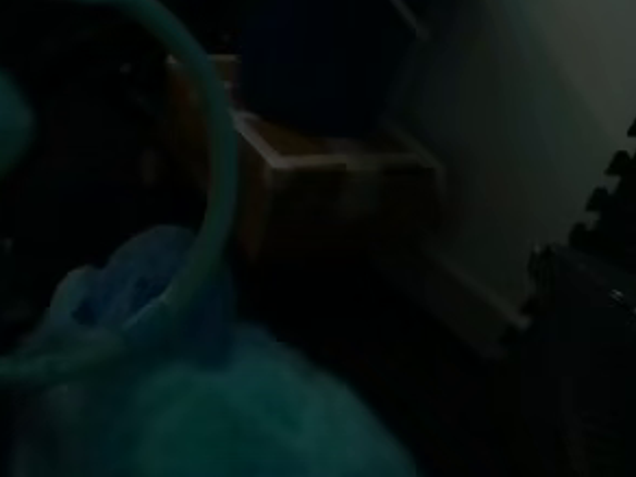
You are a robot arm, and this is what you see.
How far is point column 288, row 454 from me, looking through this camera, in cm? Digits only.
8.3
What's the camera's distance to point column 88, row 292, in cm? Digits only.
9.6
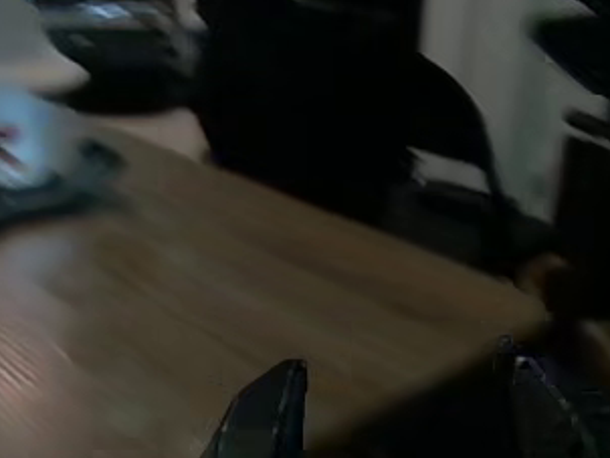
How far is point column 340, row 370 from me, looking through this camera, in cm? Digits only.
38.5
What's the camera's distance to point column 342, row 414, in cm? Digits only.
35.2
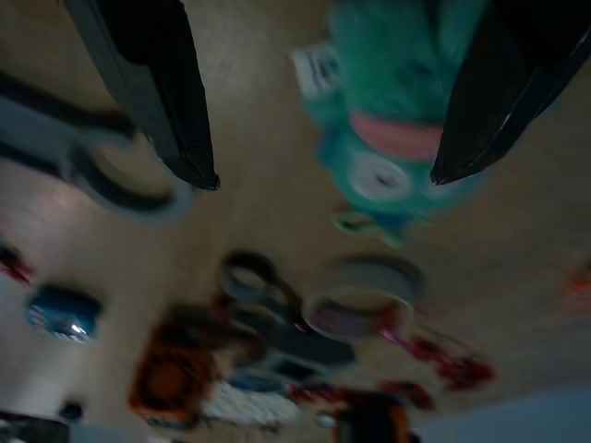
How far is the plush near column 388, row 120 from me, looking through this camera, in cm? Digits only.
13.4
What's the camera's distance to point column 452, row 284, in cm? Digits only.
27.7
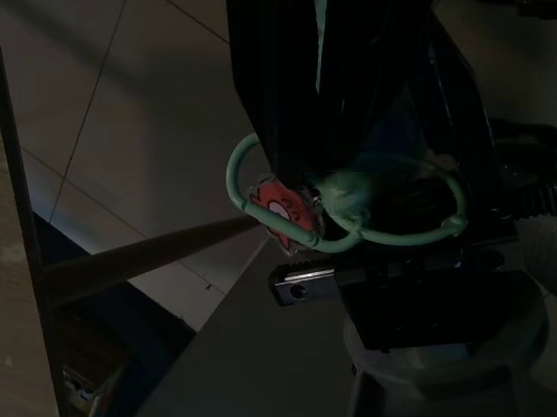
How far is point column 168, row 385 from me, looking through this camera, in cm? Digits only.
52.9
What's the camera's distance to point column 139, row 251, in cm? Digits only.
60.1
